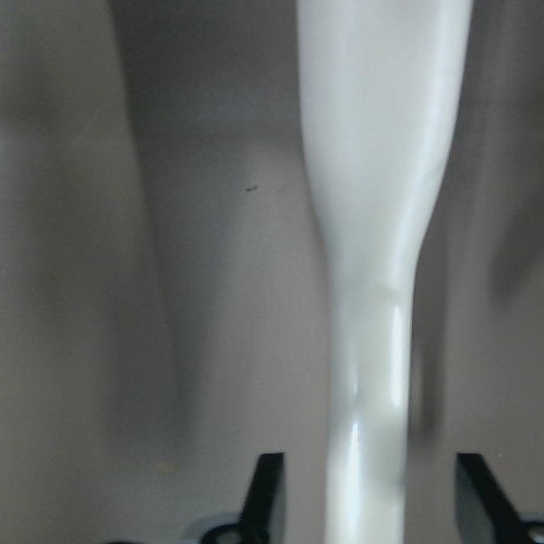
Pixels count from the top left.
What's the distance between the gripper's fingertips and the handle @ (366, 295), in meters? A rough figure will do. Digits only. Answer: 0.06
